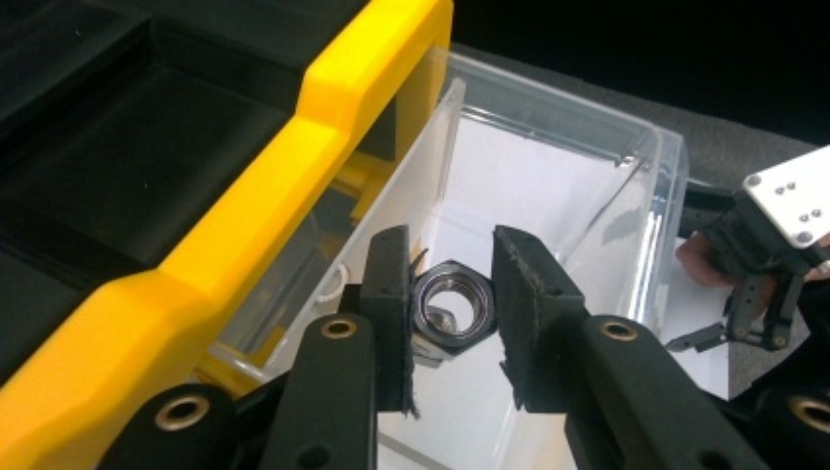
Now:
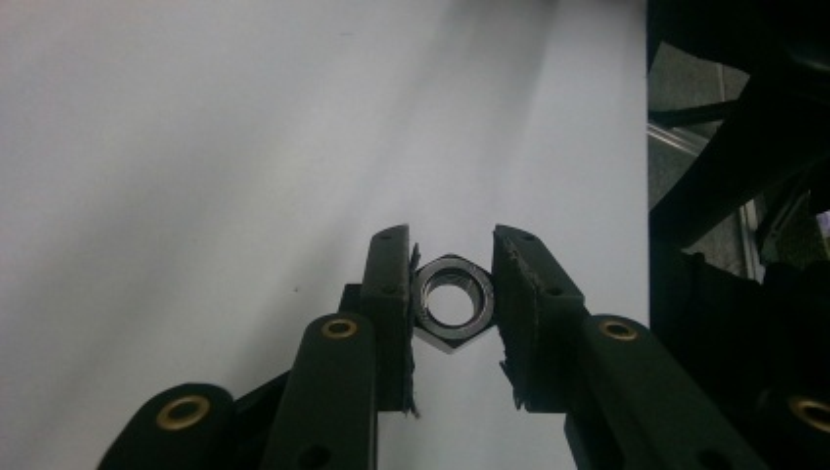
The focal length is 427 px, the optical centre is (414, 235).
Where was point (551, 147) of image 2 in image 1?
hidden
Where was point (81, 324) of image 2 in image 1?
out of view
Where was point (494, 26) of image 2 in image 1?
hidden
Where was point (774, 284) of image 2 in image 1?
out of view
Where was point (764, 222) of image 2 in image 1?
out of view
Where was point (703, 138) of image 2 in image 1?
out of view
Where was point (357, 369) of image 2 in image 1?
on the gripper
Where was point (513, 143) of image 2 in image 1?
hidden
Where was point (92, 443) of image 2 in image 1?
out of view
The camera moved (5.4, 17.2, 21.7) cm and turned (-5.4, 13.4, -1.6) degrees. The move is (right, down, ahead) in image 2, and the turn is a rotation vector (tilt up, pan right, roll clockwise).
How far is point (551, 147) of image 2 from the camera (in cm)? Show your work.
Match in image 1: hidden, so can't triangulate
Depth ≈ 20.1 cm
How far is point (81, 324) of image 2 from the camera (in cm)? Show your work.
Match in image 1: out of view, so can't triangulate
Depth ≈ 12.0 cm
